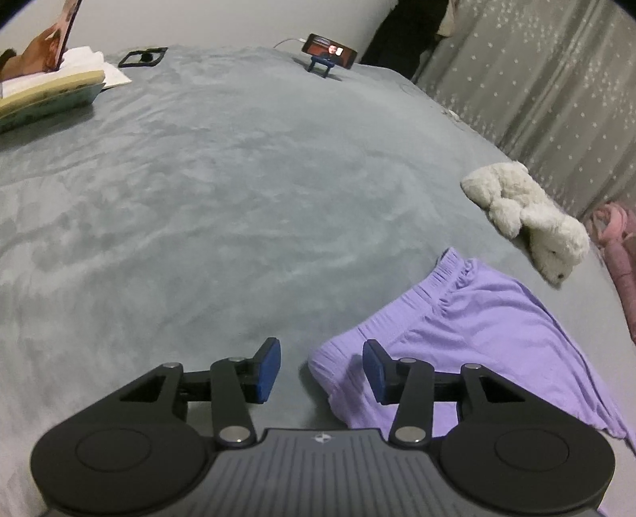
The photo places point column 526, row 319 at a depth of 28 centimeters.
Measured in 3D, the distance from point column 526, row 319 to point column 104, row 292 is 40 centimeters.
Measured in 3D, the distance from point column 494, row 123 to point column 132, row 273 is 247 centimeters.
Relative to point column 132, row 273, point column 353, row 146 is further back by 25 centimeters.
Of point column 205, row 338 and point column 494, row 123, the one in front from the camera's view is point column 205, row 338.
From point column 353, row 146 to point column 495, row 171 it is 31 centimeters.
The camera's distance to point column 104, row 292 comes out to 15 centimeters.
